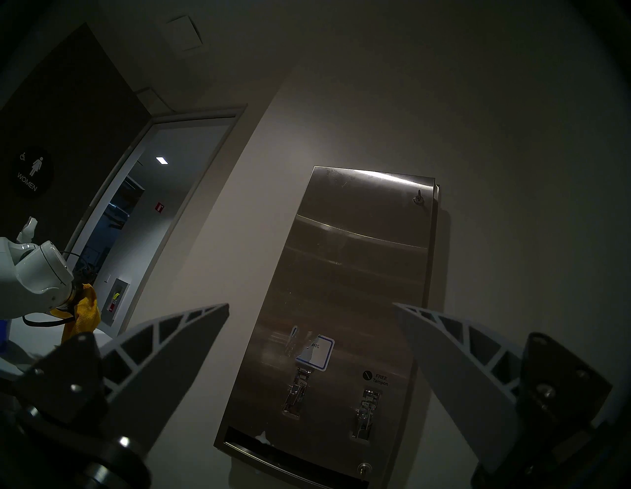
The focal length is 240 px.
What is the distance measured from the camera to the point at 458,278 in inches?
18.85

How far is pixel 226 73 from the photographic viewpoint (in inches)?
60.40

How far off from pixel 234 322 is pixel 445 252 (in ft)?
1.639

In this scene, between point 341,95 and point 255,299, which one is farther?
point 341,95

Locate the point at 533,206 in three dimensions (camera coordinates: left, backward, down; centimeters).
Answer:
(-54.3, -50.2, -8.8)

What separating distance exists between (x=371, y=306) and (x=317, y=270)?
0.131 metres

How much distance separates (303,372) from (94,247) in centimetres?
477.9

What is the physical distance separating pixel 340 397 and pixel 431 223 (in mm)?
383

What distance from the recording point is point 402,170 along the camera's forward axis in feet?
2.055

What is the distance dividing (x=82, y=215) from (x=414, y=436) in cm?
204.7

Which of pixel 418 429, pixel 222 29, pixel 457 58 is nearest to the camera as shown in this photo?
pixel 418 429

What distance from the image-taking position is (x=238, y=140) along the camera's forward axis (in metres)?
1.279

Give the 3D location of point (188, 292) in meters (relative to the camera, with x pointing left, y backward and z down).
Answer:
(0.320, -0.604, 0.130)

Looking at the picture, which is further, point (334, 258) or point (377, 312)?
point (334, 258)

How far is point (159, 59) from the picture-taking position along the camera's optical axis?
58.20 inches

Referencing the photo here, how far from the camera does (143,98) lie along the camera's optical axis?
1530mm

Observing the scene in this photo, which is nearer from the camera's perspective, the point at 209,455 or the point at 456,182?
the point at 209,455

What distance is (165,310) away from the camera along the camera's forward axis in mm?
596

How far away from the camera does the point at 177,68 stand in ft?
5.088

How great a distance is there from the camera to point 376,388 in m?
0.381

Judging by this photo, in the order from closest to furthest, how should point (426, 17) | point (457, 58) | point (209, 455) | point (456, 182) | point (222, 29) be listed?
1. point (209, 455)
2. point (456, 182)
3. point (457, 58)
4. point (426, 17)
5. point (222, 29)

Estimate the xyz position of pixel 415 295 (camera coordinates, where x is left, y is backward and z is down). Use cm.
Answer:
(-19.4, -43.6, 9.8)

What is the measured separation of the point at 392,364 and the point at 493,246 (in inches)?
13.57
